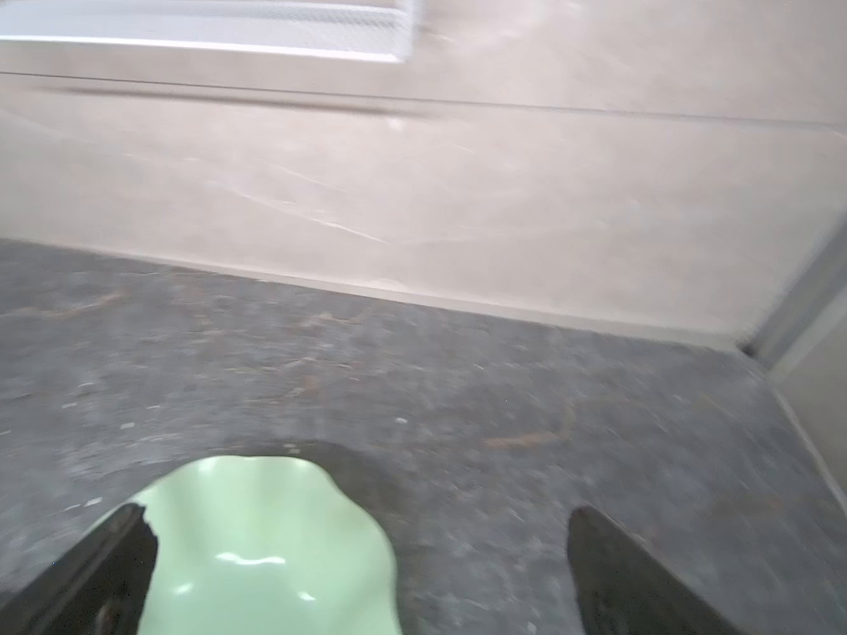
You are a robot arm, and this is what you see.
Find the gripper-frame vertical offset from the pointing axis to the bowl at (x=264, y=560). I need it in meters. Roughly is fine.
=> down 0.23 metres
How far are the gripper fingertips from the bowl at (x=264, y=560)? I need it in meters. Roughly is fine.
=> ~0.28 metres
